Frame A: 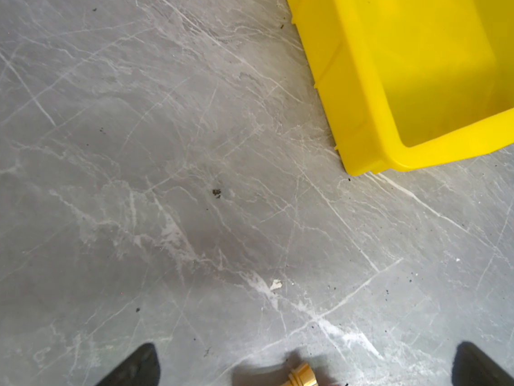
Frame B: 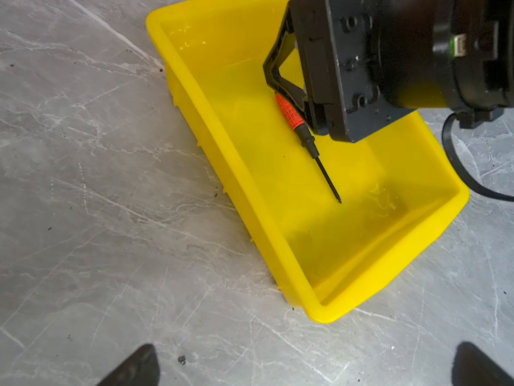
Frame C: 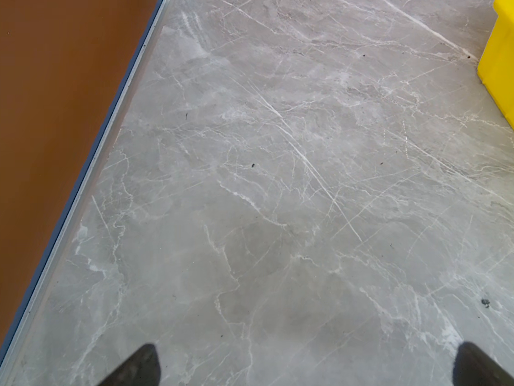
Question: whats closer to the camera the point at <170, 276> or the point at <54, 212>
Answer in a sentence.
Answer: That's the point at <170, 276>.

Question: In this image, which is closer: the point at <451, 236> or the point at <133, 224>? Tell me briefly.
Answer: The point at <451, 236>, by the look of it.

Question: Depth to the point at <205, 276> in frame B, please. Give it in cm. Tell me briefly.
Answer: About 25.6 cm.

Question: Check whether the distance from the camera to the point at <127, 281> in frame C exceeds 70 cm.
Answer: No.

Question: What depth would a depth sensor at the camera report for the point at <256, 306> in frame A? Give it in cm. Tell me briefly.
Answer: Looks like 19.1 cm.

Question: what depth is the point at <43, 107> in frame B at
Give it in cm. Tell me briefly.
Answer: About 27.9 cm.

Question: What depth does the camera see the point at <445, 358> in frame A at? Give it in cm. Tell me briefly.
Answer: Roughly 19.3 cm.

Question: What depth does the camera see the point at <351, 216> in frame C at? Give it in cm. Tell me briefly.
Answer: Roughly 25.1 cm from the viewpoint.

